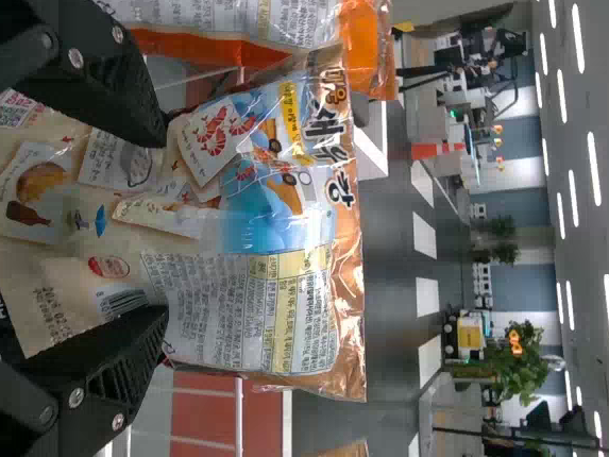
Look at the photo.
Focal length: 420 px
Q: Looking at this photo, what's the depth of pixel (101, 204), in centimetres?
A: 16.3 cm.
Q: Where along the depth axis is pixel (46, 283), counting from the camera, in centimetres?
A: Its depth is about 15.9 cm.
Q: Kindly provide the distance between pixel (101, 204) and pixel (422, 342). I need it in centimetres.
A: Roughly 560.3 cm.
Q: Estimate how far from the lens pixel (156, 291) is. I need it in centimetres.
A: It's about 15.8 cm away.
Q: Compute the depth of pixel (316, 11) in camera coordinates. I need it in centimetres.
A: 19.6 cm or so.
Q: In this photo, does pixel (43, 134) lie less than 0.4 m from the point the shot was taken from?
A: yes
